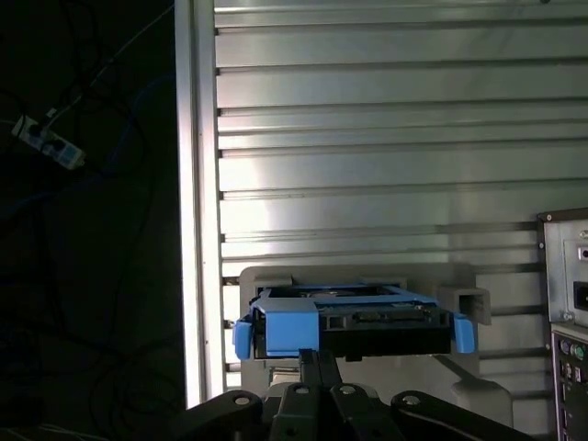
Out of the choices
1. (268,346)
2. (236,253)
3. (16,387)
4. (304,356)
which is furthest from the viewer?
(16,387)

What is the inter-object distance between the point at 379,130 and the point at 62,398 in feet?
4.277

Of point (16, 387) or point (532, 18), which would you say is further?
point (16, 387)

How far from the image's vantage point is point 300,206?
0.342 m

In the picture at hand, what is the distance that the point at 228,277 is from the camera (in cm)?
34.0

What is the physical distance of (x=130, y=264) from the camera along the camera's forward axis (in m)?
1.154

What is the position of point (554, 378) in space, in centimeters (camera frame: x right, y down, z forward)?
(23.6, 13.9, 32.6)

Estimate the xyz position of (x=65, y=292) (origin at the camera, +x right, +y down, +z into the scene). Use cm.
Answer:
(-72.5, 21.4, 114.2)

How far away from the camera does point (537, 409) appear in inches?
13.26

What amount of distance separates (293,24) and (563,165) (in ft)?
0.969

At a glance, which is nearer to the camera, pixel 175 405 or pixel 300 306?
pixel 300 306

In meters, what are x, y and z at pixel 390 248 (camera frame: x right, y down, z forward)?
(0.090, 0.022, 0.342)

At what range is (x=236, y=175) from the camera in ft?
1.119

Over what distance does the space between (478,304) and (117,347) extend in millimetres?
1151

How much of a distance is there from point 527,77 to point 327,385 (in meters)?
0.373

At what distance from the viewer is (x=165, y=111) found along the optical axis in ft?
3.877

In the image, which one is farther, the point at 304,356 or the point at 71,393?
the point at 71,393

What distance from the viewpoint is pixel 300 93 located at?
0.346 metres

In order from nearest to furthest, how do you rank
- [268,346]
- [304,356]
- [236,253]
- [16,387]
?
[304,356] < [268,346] < [236,253] < [16,387]

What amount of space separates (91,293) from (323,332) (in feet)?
3.865

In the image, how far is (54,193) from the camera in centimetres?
115.4

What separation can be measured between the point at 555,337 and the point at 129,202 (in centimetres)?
114.9

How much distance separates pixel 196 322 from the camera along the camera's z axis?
1.096 feet
